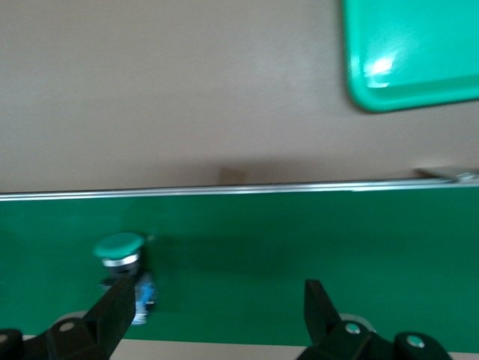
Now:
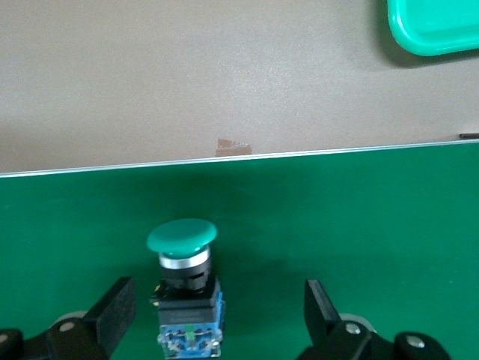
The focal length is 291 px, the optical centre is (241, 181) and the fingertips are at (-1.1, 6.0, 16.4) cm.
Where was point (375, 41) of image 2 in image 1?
[344, 94]
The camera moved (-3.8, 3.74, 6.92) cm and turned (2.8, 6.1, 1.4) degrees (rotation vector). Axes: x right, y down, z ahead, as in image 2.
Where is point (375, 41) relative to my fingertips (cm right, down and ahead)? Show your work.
In image 1: (344, 94)
Lens distortion: small
Corrected for the turn = (344, 94) rotated by (-2.8, -6.1, -1.4) degrees = (307, 110)
Parallax in y = 110 - 41 = 69 px
Pixels from centre = 110 - 181 = -71 px
Depth = (focal length * move down - pixels from centre * move ahead) / parallax = (291 * 3.74 - (-71) * 6.92) / 69 = (1088.34 - (-491.32)) / 69 = 1579.66 / 69 = 22.9 cm
Right of the camera: about 10.7 cm
Down from the camera: about -11.1 cm
Offset = (right, down, depth) - fingertips = (10.7, -11.1, 22.9) - (-1.1, 6.0, 16.4) = (11.8, -17.1, 6.5) cm
Between the fingers? no
